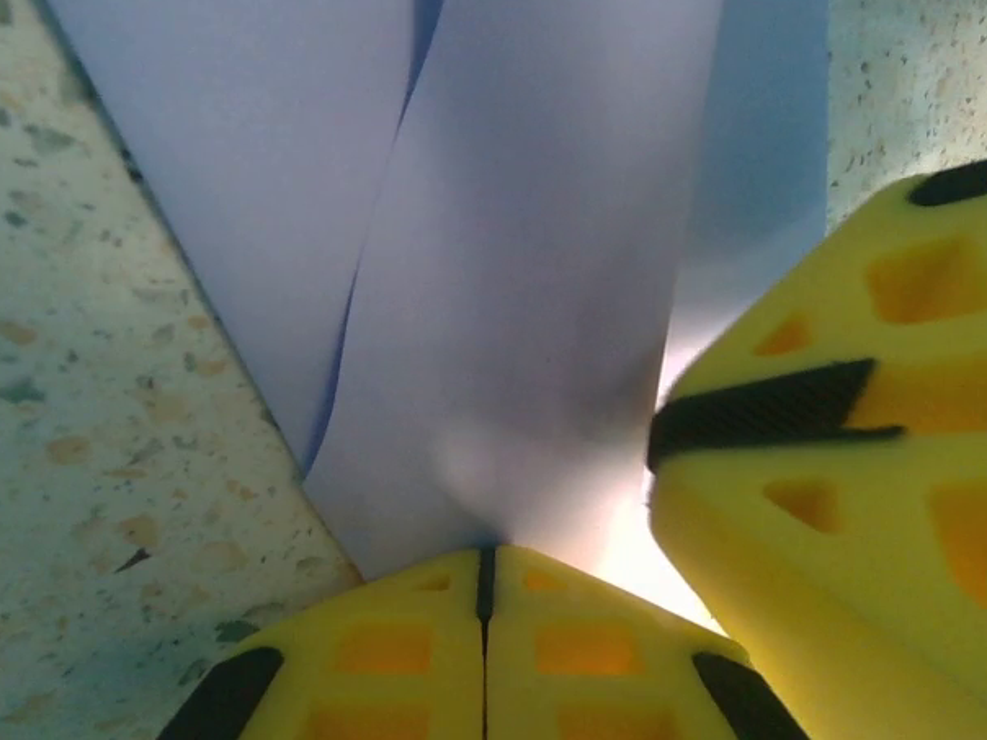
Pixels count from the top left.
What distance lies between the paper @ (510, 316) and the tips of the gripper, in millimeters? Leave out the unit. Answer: 40
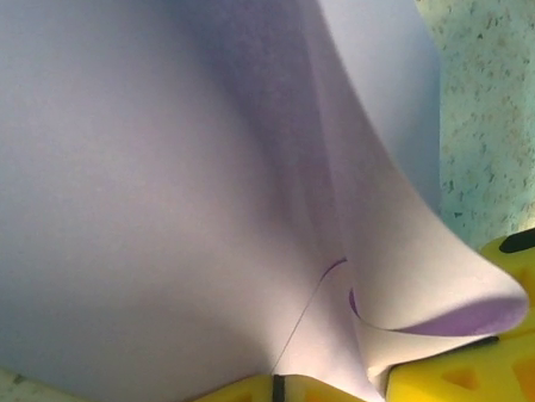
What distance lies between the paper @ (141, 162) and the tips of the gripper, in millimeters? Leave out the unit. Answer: 55
